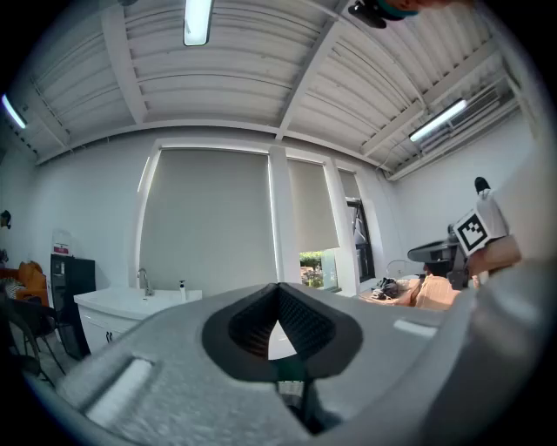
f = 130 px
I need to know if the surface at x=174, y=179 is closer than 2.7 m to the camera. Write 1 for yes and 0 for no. 1
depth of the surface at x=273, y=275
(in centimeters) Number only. 141.5
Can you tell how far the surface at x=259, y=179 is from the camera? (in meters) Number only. 1.686
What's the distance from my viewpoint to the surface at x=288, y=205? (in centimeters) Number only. 154.0
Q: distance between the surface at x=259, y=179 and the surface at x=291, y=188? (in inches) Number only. 18.3
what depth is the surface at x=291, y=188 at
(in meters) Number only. 1.812
